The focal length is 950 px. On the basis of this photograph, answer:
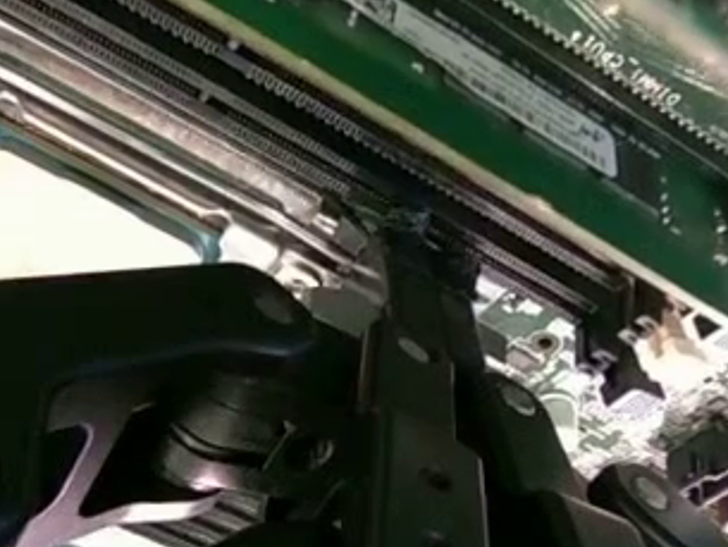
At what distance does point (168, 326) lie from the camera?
100mm

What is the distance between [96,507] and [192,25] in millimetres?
66

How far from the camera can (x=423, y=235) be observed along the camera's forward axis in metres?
0.145

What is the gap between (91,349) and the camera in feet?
0.298

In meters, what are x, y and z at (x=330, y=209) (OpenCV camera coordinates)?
(-0.005, -0.010, 0.150)

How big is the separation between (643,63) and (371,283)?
4.8cm

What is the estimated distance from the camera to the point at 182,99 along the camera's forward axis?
139 millimetres

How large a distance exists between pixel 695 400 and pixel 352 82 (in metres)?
0.105

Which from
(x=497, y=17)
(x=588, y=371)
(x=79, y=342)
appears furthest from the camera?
(x=588, y=371)

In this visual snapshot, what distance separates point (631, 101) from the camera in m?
0.133

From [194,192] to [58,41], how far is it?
0.030 metres

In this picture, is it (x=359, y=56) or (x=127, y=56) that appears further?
(x=127, y=56)

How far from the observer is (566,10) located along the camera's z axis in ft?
0.413

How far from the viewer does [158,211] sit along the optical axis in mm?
153

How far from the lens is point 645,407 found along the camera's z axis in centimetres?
15.1

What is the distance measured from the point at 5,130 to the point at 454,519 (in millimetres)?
99

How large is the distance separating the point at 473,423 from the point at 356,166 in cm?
4.6

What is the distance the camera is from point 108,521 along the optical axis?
0.333 feet

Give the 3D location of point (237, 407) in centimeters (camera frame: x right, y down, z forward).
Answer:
(-1.5, 1.5, 10.8)

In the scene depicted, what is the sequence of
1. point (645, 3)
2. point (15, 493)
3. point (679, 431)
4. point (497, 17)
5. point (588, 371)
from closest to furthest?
point (645, 3) → point (15, 493) → point (497, 17) → point (588, 371) → point (679, 431)

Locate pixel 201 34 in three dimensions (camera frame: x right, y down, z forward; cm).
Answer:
(-2.2, -3.2, 13.1)

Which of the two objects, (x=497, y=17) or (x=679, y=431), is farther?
(x=679, y=431)

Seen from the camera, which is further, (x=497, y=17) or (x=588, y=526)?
(x=497, y=17)
